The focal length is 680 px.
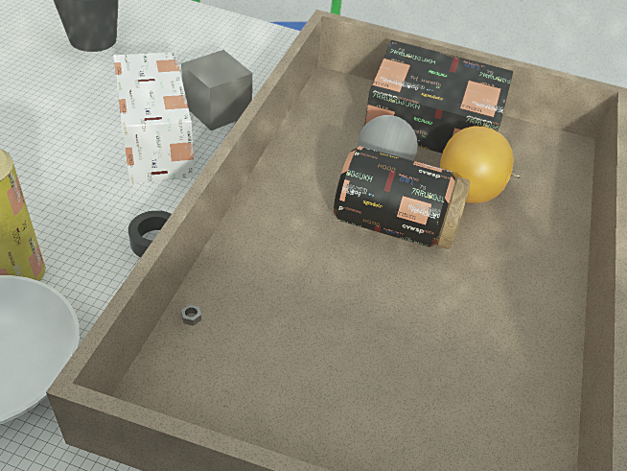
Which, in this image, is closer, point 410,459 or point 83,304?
point 410,459

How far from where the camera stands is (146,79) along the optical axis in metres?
0.74

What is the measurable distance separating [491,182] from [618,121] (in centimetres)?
19.0

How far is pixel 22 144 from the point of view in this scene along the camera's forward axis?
0.76 m

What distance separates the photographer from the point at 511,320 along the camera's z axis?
2.097ft

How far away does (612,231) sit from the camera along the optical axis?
0.65 metres

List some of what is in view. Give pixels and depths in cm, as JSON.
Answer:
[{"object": "cube", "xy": [217, 88], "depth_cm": 77.1}, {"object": "box", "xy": [154, 117], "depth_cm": 69.1}]

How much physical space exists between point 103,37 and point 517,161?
0.55 meters

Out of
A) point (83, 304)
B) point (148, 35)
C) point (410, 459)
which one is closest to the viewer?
point (410, 459)

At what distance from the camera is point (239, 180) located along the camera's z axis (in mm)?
722

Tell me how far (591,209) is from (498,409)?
306mm

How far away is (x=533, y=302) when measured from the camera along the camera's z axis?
65.7cm

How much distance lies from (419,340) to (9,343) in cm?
35.4

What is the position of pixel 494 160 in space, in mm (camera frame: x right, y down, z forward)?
(186, -77, 693)

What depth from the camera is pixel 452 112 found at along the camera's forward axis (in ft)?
2.49

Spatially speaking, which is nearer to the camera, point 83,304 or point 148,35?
point 83,304

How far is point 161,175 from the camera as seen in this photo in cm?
73.2

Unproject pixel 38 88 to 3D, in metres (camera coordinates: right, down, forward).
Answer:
(-0.330, -0.176, 0.833)
